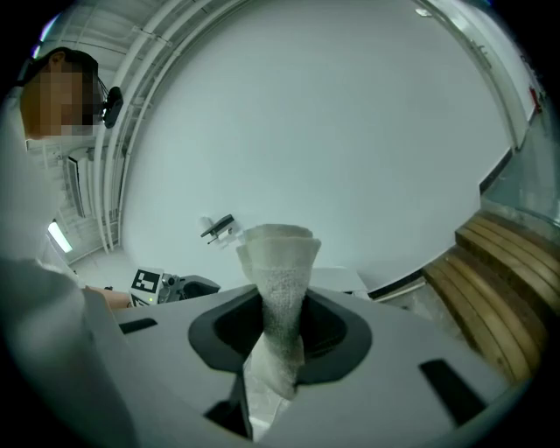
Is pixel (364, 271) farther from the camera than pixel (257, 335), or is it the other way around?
pixel (364, 271)

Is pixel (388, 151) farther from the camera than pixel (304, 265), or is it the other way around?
pixel (388, 151)

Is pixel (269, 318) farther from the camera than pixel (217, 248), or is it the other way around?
pixel (217, 248)

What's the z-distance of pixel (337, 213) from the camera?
about 68.7 centimetres

